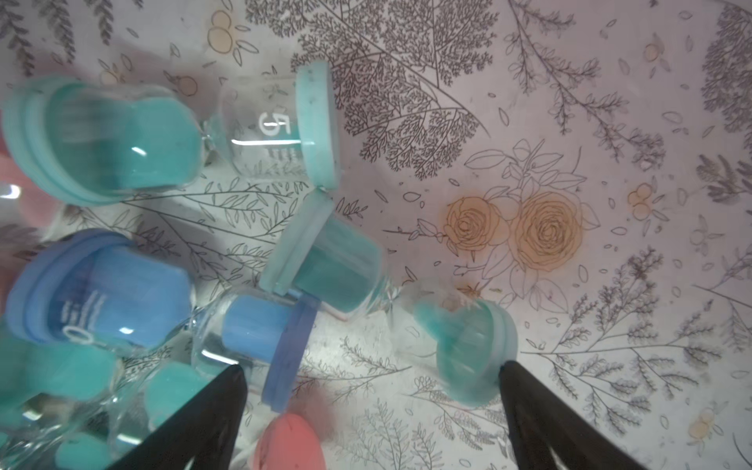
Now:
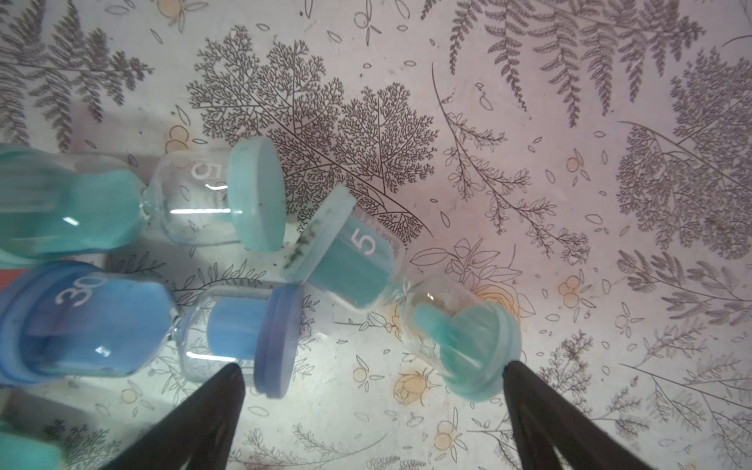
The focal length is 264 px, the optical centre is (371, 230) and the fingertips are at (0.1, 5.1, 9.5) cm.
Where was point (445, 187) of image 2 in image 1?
[504, 80]
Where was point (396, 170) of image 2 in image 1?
[451, 60]
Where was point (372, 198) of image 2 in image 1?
[425, 92]
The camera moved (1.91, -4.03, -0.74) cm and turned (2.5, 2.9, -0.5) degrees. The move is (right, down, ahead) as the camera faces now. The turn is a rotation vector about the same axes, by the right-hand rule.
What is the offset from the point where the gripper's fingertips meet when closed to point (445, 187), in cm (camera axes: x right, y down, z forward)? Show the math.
Match in image 1: (504, 80)
Lens distortion: small
Corrected for the turn = (504, 80) rotated by (-2.5, -2.9, 0.5) degrees = (486, 99)
Parallax in y = 99 - 187 = -88 px
Pixels from centre = 99 - 230 = -131 px
Depth = (focal length × move down - pixels from centre × move ahead) / parallax = (264 × (-4.03) - (-131) × (-0.74)) / (-88) = (-1063.92 - 96.94) / (-88) = -1160.86 / (-88) = 13.2 cm
Right of the camera = (x - centre x) × depth / focal length = (445 - 371) × 13.2 / 264 = 3.7 cm
Down from the camera = (y - centre y) × depth / focal length = (187 - 230) × 13.2 / 264 = -2.1 cm
Offset = (right, down, depth) - fingertips = (3.7, -2.1, 13.2) - (0.1, 5.1, 9.5) = (3.6, -7.2, 3.7) cm
Between the fingers? no
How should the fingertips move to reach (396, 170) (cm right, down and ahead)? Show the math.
Match in image 1: (451, 60)
Lens distortion: small
Corrected for the turn = (451, 60) rotated by (-2.5, -2.9, 0.5) degrees = (436, 79)
Parallax in y = 79 - 170 = -91 px
Pixels from centre = 79 - 230 = -151 px
Depth = (focal length × move down - pixels from centre × move ahead) / parallax = (264 × (-4.03) - (-151) × (-0.74)) / (-91) = (-1063.92 - 111.74) / (-91) = -1175.66 / (-91) = 12.9 cm
Right of the camera ≈ 1.2 cm
Down from the camera ≈ -2.7 cm
Offset = (right, down, depth) - fingertips = (1.2, -2.7, 12.9) - (0.1, 5.1, 9.5) = (1.1, -7.8, 3.4) cm
Between the fingers? no
